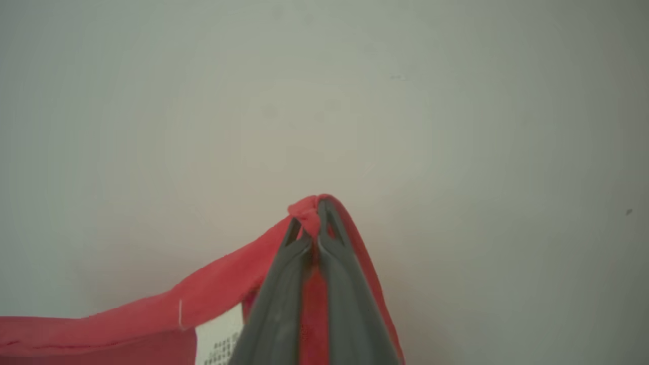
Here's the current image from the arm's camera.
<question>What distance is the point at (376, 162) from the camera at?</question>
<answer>Around 26cm.</answer>
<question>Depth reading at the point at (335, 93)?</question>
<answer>Around 25cm.</answer>
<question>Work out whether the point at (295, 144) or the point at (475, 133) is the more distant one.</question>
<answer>The point at (295, 144).</answer>
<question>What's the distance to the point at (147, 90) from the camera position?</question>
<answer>Around 28cm.</answer>
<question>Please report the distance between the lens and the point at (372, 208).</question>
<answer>Around 27cm.</answer>
